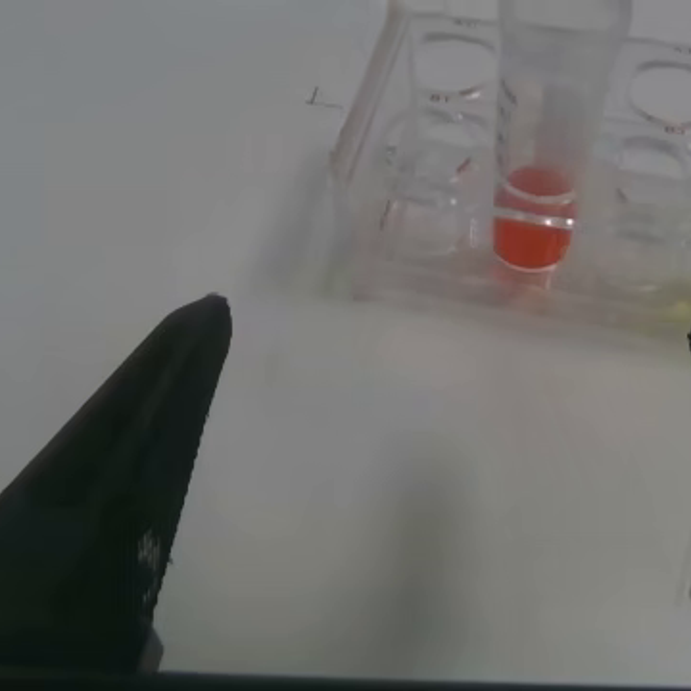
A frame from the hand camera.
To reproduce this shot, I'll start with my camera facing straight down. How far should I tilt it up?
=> roughly 29 degrees
